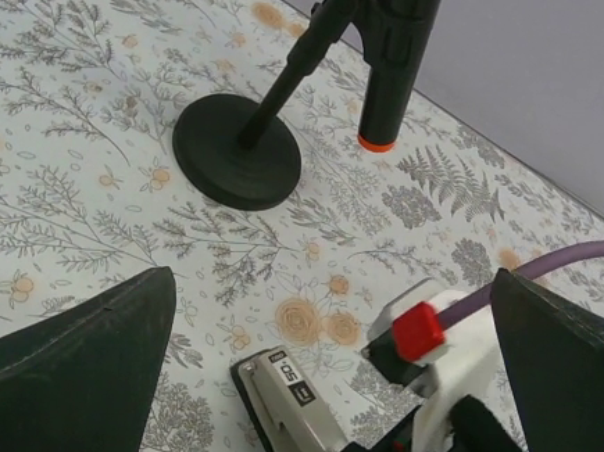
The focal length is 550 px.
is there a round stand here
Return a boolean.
true
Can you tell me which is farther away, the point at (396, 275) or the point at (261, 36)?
point at (261, 36)
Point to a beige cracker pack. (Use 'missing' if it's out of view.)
missing
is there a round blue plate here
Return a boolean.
false
